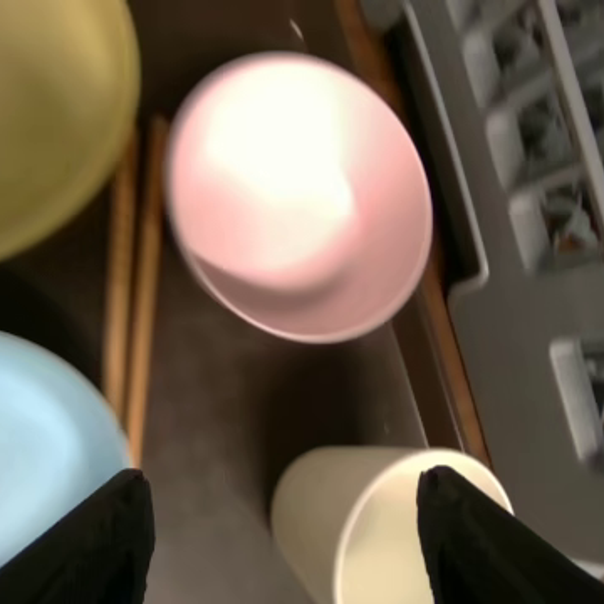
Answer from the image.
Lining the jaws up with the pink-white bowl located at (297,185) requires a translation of 0.9 cm to the right and 0.6 cm up.
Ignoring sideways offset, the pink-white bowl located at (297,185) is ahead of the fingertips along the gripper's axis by 19.6 cm.
